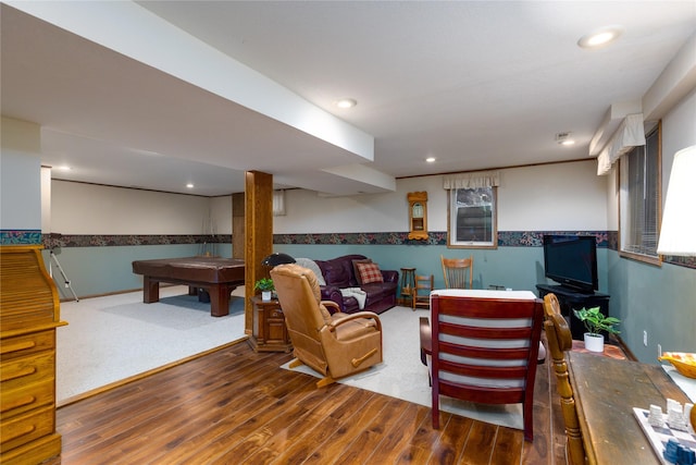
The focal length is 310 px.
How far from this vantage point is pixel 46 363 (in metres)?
1.89

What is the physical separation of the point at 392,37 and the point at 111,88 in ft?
5.61

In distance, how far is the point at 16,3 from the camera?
1202mm

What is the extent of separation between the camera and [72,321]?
483 centimetres

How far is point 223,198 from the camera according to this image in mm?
9039

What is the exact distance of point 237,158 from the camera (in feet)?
11.8

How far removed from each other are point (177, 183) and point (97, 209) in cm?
183

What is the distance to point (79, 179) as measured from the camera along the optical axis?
6402 mm

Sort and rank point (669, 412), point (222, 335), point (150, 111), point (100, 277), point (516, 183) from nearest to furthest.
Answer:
1. point (669, 412)
2. point (150, 111)
3. point (222, 335)
4. point (516, 183)
5. point (100, 277)

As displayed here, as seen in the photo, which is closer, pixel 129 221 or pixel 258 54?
pixel 258 54

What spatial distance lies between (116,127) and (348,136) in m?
2.04

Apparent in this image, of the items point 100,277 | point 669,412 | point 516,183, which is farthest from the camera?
point 100,277

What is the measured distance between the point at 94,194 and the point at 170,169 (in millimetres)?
2821

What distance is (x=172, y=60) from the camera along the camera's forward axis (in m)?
1.72

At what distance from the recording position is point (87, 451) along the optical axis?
195cm

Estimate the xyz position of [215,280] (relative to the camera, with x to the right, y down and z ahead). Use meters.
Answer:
(-2.11, 0.76, 4.97)

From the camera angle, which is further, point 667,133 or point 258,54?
point 667,133

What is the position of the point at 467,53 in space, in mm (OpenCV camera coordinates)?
(767, -1149, 2006)

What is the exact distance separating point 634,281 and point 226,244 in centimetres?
867

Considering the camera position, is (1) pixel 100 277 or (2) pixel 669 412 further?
(1) pixel 100 277

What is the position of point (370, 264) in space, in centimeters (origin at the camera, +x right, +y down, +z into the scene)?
(42, 59, 588)

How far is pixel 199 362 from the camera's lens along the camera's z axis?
3.33 meters

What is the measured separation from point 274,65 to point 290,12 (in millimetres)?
573
